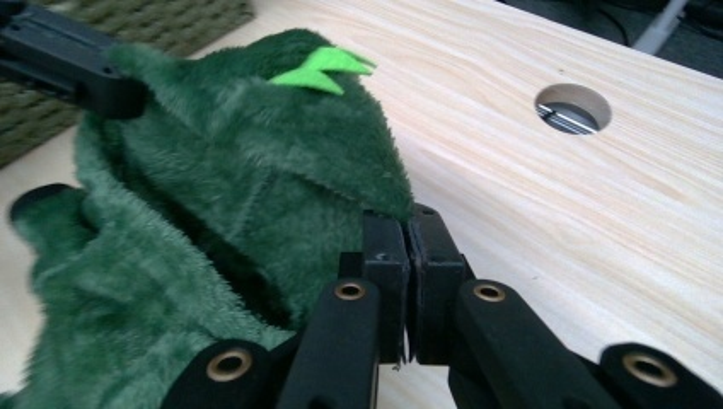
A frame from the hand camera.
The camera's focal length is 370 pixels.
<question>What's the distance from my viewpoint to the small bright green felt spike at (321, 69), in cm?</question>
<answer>9.9 cm.</answer>
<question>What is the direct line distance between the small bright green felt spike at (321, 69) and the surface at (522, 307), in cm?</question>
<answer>7.5 cm.</answer>
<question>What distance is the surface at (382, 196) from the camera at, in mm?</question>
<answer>90 mm.</answer>
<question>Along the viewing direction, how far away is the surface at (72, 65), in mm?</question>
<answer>132 mm.</answer>
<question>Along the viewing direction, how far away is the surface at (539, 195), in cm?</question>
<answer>22.7 cm.</answer>
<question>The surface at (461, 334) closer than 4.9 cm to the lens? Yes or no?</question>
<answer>No.</answer>
